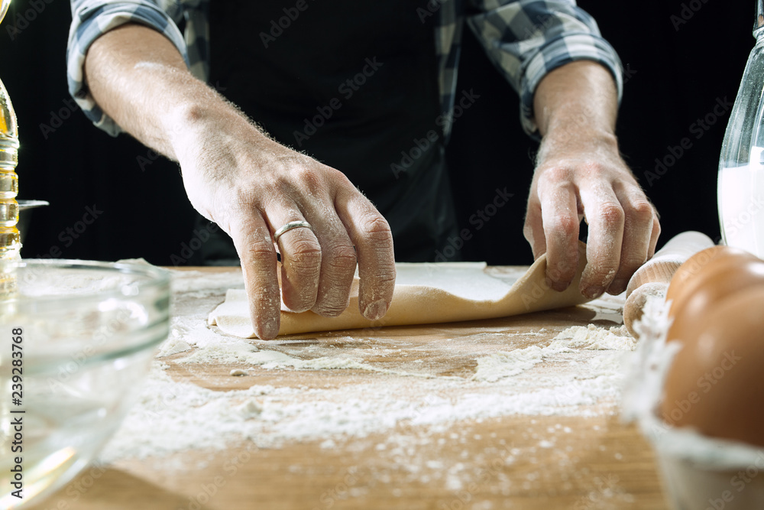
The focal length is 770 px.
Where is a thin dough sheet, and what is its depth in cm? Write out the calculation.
Location: (422, 298)
Opposite edges: (211, 319), (577, 283)
Size in the image = sqrt((577 - 211)^2 + (319 - 283)^2) = 368 px
Actual size: about 33.7 cm
Distance from the camera = focal length * actual size / size in the image = 770 * 33.7 / 368 = 70.5 cm
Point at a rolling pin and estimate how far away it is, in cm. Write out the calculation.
Location: (659, 274)
Opposite edges: (623, 323), (696, 232)
Size in the image = sqrt((696 - 623)^2 + (323 - 232)^2) = 117 px
Actual size: about 9.5 cm
Distance from the camera = focal length * actual size / size in the image = 770 * 9.5 / 117 = 62.5 cm
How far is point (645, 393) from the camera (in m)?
0.33
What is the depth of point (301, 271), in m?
0.59
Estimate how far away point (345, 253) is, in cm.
59.3
